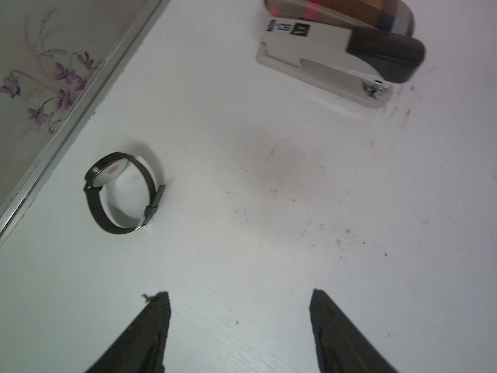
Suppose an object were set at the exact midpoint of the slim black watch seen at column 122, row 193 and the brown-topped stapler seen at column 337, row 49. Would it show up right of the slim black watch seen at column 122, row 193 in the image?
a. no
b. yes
b.
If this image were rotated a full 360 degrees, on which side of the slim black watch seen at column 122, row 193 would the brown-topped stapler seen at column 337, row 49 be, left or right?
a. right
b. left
a.
